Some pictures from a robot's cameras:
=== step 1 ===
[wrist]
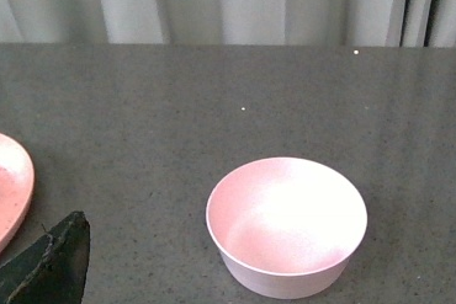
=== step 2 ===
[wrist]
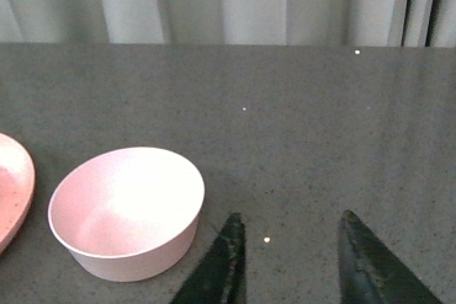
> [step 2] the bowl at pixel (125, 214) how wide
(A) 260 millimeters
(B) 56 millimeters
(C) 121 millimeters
(C) 121 millimeters
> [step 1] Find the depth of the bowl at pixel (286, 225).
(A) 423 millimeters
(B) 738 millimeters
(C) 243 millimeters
(A) 423 millimeters
